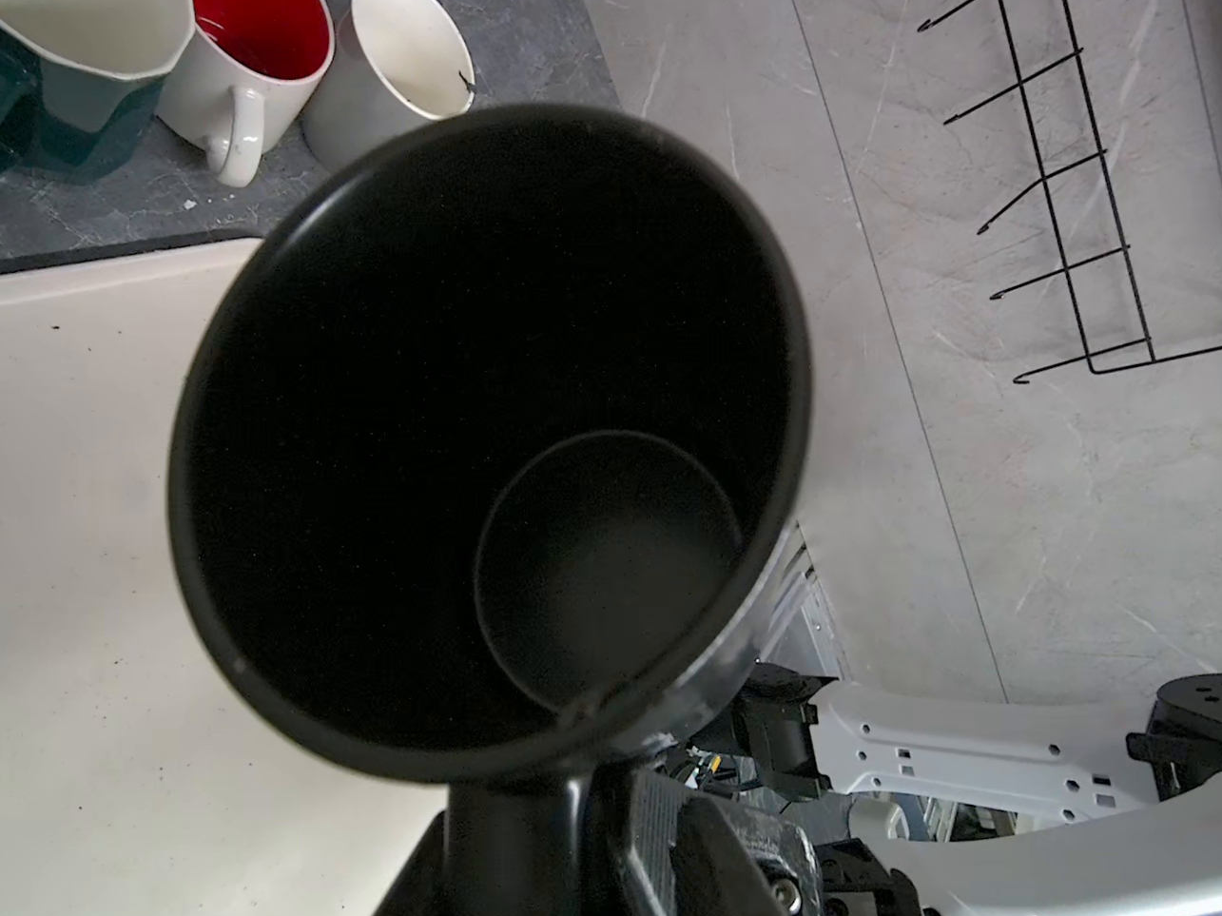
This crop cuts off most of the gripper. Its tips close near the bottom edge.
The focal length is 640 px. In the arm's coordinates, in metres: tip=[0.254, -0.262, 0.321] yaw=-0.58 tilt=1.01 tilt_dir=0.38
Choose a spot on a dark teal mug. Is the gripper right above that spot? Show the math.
Dark teal mug: at (55, 89)
Where the gripper would land: (573, 847)
Gap right in the image ≈ -0.084 m
Gap up in the image ≈ 0.231 m
Image right, in the arm's axes = (cos(yaw), sin(yaw)) = (cos(-0.58), sin(-0.58)) = (0.836, -0.548)
Image up, in the arm's axes = (-sin(yaw), cos(yaw)) = (0.548, 0.836)
Move = gap right × image right + gap up × image up = -0.084 × (0.836, -0.548) + 0.231 × (0.548, 0.836) = (0.056, 0.239) m
Goal = tip + move = (0.254, -0.262) + (0.056, 0.239) = (0.310, -0.023) m
Length of the move = √(0.056² + 0.239²) = 0.245 m
Lined up (within 0.02 m)? 0.245 ≥ 0.02, so no
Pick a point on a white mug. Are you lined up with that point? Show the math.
White mug: at (403, 77)
Where the gripper would land: (573, 847)
Gap right in the image ≈ 0.060 m (measured parallel to the ground, though from here the point appears left of the landing spot)
Gap up in the image ≈ 0.352 m
Image right, in the arm's axes = (cos(yaw), sin(yaw)) = (cos(-0.58), sin(-0.58)) = (0.836, -0.548)
Image up, in the arm's axes = (-sin(yaw), cos(yaw)) = (0.548, 0.836)
Move = gap right × image right + gap up × image up = 0.060 × (0.836, -0.548) + 0.352 × (0.548, 0.836) = (0.243, 0.261) m
Goal = tip + move = (0.254, -0.262) + (0.243, 0.261) = (0.497, -0.001) m
Length of the move = √(0.243² + 0.261²) = 0.357 m
Lined up (within 0.02 m)? 0.357 ≥ 0.02, so no
